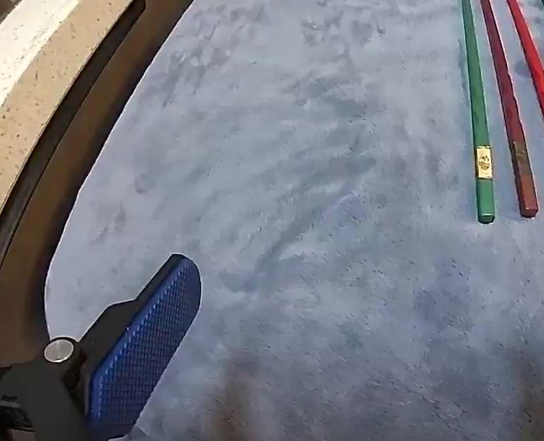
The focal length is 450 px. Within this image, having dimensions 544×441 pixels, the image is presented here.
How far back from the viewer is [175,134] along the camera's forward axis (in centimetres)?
27.9

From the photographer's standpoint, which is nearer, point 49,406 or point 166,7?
point 49,406

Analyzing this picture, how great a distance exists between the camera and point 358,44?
0.268 m

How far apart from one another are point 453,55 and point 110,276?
0.239 m

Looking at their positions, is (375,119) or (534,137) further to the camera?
(375,119)

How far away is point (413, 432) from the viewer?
0.154 meters

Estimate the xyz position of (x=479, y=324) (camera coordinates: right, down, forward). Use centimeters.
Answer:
(8.0, 4.6, 16.4)

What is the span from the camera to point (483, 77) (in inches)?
8.77

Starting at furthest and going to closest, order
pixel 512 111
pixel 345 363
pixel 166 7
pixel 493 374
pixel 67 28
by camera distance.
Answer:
pixel 166 7 → pixel 67 28 → pixel 512 111 → pixel 345 363 → pixel 493 374

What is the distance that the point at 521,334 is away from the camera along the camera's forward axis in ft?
0.509

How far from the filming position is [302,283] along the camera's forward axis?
201 millimetres

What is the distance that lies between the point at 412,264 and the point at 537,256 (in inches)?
2.16

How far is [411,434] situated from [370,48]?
0.732 ft

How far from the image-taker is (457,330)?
16.7 centimetres

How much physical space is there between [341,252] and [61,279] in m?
0.171

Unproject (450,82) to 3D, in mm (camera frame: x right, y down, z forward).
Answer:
(100, -77, 229)

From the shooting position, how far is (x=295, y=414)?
0.570ft
